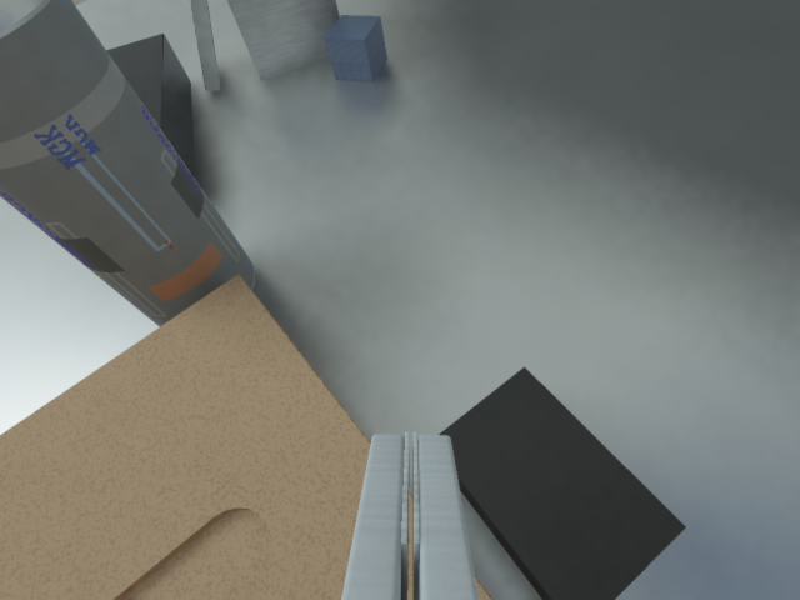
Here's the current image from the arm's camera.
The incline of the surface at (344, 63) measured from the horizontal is 90°.
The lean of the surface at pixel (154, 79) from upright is 90°.
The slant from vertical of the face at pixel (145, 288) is 0°.
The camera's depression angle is 56°.
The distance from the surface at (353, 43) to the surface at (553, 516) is 0.283m.
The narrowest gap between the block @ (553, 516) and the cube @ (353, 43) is 0.233m.
